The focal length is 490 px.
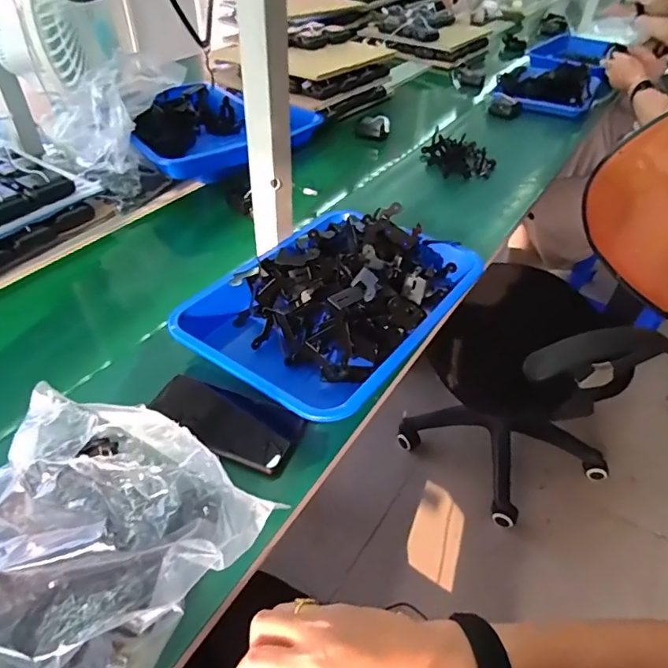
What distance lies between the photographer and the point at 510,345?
1267 mm

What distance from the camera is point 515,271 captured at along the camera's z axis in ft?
4.125

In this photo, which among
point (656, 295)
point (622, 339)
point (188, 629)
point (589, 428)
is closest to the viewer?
point (188, 629)

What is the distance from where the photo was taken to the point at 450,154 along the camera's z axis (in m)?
1.041

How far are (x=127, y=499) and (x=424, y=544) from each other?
980 mm

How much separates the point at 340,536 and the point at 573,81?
4.412 ft

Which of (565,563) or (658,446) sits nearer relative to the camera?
(565,563)

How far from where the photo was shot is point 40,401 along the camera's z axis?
456 mm

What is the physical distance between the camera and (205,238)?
3.151ft

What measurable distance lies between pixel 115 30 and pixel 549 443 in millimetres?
1352

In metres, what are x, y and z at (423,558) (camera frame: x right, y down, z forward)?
(0.211, 0.531, 1.158)

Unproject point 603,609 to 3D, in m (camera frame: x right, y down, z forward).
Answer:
(0.639, 0.652, 1.161)

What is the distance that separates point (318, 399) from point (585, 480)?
3.490 ft

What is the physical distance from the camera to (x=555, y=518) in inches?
49.33

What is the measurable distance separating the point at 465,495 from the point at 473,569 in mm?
175

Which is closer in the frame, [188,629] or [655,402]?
[188,629]

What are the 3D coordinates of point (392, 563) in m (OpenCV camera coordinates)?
(0.150, 0.588, 1.255)

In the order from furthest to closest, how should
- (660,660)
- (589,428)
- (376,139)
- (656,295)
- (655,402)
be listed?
(655,402)
(589,428)
(376,139)
(656,295)
(660,660)

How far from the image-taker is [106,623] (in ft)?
1.119

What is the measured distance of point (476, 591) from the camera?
3.896 feet

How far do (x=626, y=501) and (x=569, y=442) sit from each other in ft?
0.662

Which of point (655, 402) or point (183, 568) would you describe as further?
point (655, 402)

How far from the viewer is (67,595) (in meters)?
0.351
